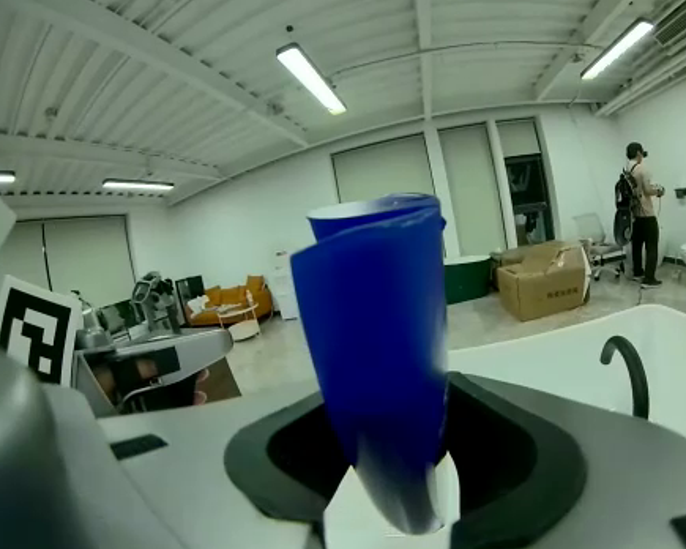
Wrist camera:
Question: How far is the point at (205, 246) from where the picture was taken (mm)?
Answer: ~4790 millimeters

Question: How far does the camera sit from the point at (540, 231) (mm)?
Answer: ~2775 millimeters

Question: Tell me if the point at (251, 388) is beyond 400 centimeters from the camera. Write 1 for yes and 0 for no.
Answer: 0

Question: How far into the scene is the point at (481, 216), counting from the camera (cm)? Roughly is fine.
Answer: ~302 centimeters

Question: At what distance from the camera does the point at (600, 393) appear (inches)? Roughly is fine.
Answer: ~21 inches

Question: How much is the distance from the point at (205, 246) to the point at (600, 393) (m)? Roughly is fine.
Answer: ~5.79 meters

